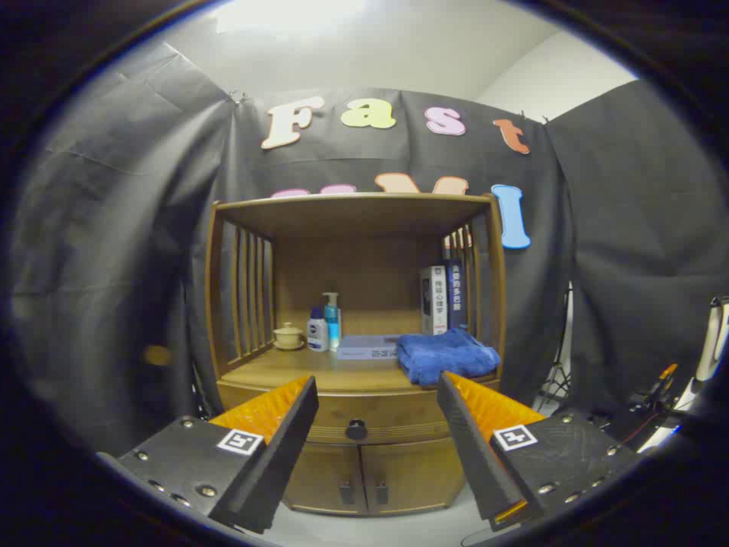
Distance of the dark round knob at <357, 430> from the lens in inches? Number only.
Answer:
13.0
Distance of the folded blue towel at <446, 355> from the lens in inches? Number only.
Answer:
15.8
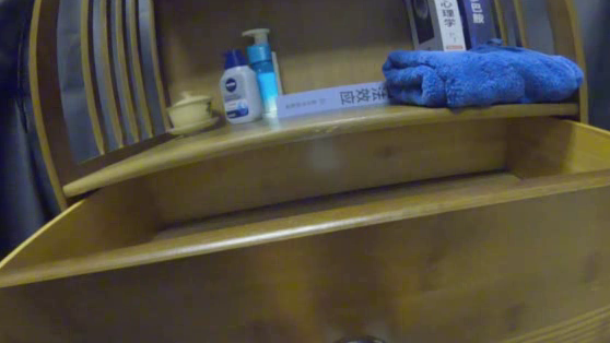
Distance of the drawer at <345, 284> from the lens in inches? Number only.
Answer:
5.1
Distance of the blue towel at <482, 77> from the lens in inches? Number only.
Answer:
10.7
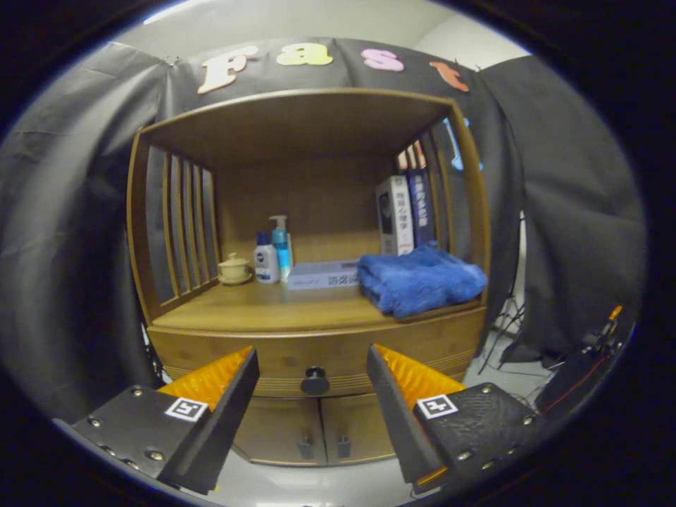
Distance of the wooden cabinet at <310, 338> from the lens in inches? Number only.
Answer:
10.9
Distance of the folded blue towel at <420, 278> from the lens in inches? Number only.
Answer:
11.8
